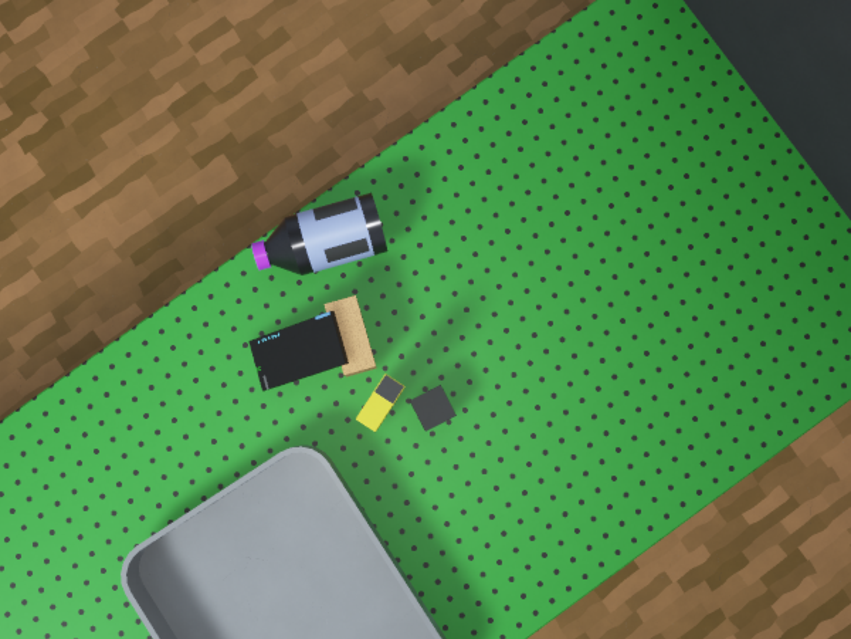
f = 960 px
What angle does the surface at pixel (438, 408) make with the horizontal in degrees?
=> 0
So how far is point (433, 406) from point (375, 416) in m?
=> 0.09
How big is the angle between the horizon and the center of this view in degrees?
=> 84
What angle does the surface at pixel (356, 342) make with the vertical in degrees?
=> 90
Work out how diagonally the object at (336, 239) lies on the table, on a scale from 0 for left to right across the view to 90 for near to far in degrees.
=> 16
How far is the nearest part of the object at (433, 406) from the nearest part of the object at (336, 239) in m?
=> 0.15
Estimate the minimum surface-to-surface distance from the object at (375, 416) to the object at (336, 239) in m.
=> 0.13
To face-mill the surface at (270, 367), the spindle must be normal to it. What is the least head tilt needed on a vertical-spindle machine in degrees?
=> 32
